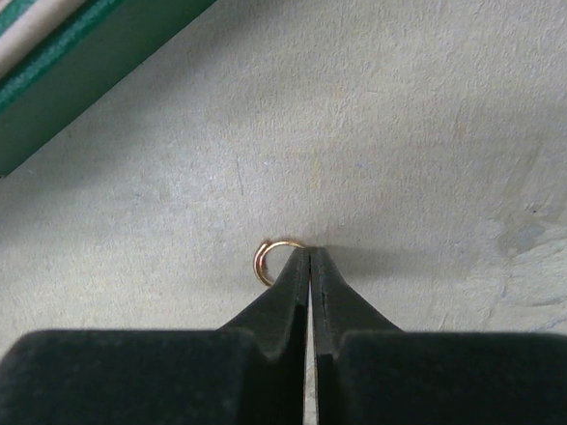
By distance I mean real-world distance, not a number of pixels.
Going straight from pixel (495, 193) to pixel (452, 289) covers 40 mm.
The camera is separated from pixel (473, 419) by 29 mm.
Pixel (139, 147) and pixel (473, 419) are 132 mm apart.
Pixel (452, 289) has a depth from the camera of 152 mm.
